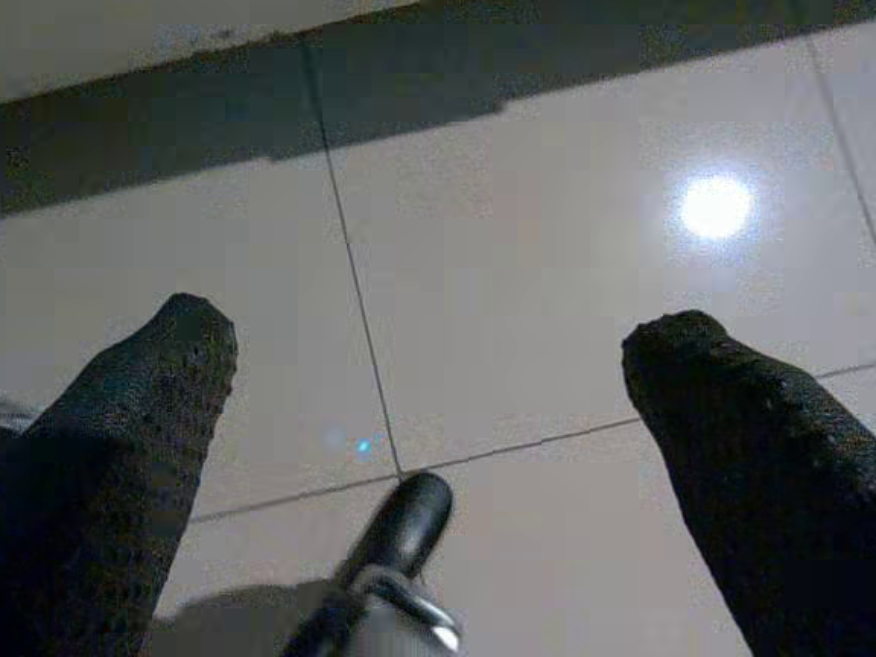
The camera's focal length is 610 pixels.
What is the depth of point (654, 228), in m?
0.68
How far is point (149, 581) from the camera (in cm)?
7.2
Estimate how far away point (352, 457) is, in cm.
64.1
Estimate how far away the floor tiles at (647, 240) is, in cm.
69.0
